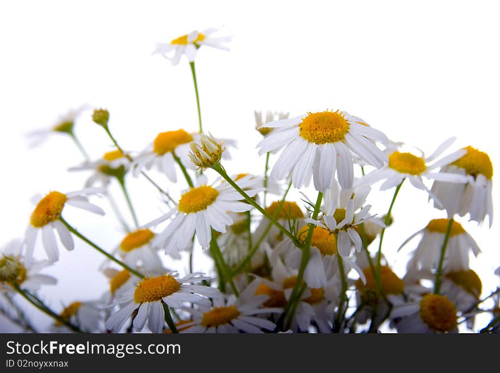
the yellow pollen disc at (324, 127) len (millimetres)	13
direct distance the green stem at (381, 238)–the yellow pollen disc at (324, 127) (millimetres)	49
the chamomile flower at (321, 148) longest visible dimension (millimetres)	32
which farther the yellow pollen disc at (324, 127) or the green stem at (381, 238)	green stem
